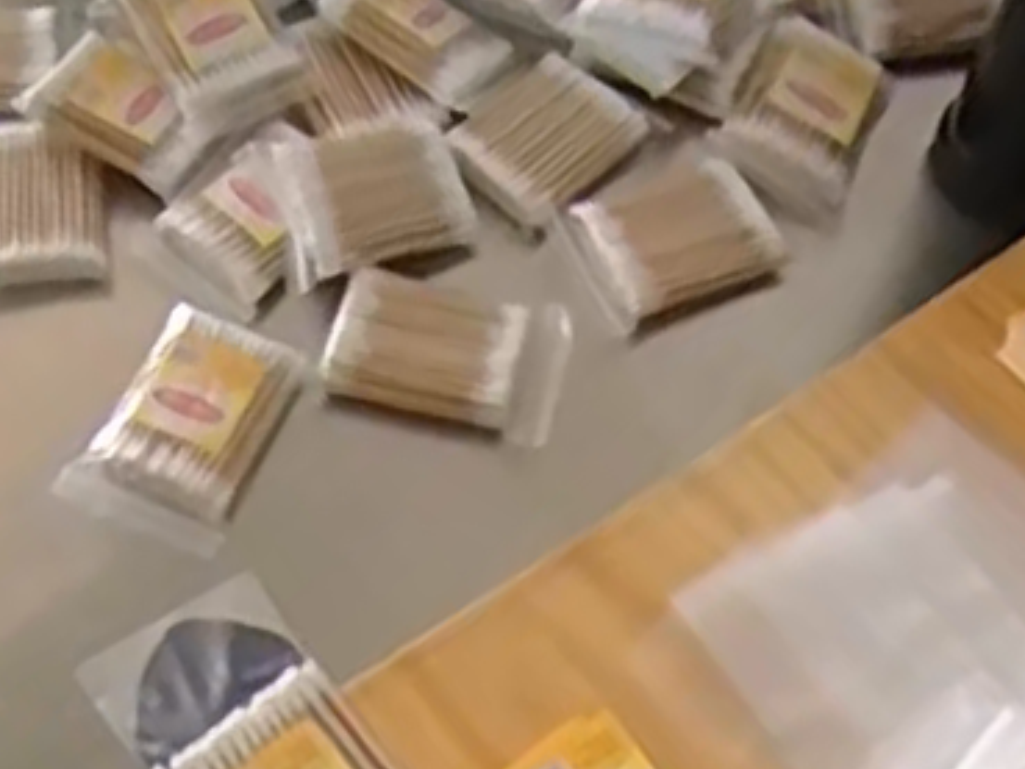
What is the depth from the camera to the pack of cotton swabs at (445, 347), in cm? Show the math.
Edges: (332, 321), (563, 381)
True span across the view ≈ 9.4 cm
Apparent span = sqrt((563 - 332)^2 + (381 - 321)^2) = 239 px
Focal length ≈ 1710 px
Depth = focal length * true span / apparent span = 1710 * 9.4 / 239 = 67.3 cm
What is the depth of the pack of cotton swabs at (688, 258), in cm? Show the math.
Edges: (588, 278), (761, 202)
True span across the view ≈ 7.8 cm
Apparent span = sqrt((761 - 588)^2 + (278 - 202)^2) = 189 px
Depth = focal length * true span / apparent span = 1710 * 7.8 / 189 = 70.6 cm
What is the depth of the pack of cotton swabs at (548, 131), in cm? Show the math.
Edges: (478, 191), (606, 84)
True span across the view ≈ 7.2 cm
Apparent span = sqrt((606 - 478)^2 + (191 - 84)^2) = 167 px
Depth = focal length * true span / apparent span = 1710 * 7.2 / 167 = 73.7 cm
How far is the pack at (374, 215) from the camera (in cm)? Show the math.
Edges: (285, 221), (459, 172)
True span across the view ≈ 7.5 cm
Apparent span = sqrt((459 - 285)^2 + (221 - 172)^2) = 181 px
Depth = focal length * true span / apparent span = 1710 * 7.5 / 181 = 70.9 cm
